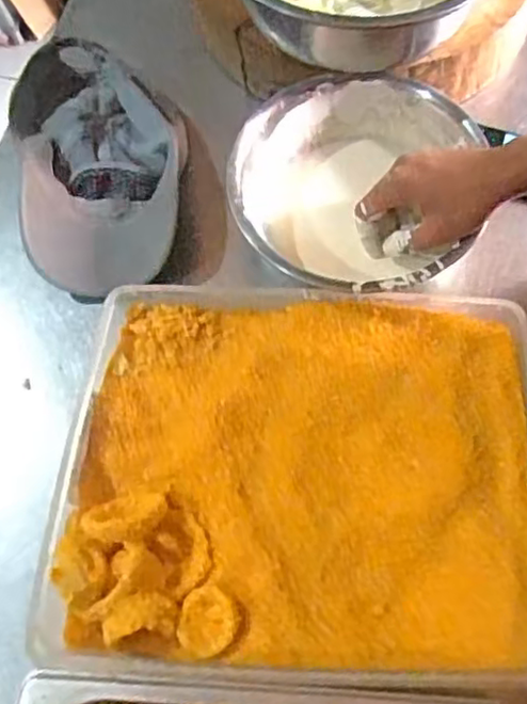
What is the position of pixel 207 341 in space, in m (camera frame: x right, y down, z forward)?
(-0.045, -0.011, 0.604)

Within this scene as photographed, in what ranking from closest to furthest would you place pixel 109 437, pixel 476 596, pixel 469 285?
1. pixel 476 596
2. pixel 109 437
3. pixel 469 285

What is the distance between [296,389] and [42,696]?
25.6 cm

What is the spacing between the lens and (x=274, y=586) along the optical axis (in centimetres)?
53.2

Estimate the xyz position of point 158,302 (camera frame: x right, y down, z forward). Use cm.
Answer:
(-8.7, -4.5, 60.7)

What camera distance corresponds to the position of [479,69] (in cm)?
68.0

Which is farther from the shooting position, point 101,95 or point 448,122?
point 101,95

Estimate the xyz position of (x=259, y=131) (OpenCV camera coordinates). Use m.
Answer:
(-0.003, -0.206, 0.626)

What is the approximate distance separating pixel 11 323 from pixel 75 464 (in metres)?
0.16

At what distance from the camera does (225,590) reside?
535 millimetres

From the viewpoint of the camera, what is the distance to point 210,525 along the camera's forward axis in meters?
0.56

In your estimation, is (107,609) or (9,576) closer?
(107,609)

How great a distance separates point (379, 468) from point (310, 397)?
3.04 inches

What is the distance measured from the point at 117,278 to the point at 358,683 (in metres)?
0.39

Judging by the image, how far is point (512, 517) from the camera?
50.9cm

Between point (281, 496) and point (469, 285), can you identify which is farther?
point (469, 285)

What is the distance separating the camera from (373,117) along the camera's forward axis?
0.66 meters

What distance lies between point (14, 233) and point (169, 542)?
316 mm

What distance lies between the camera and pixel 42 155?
68.2cm

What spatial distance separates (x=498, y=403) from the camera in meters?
0.54

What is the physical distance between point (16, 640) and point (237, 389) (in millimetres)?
241

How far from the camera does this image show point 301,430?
55.7 centimetres

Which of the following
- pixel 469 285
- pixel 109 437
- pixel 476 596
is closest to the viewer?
pixel 476 596
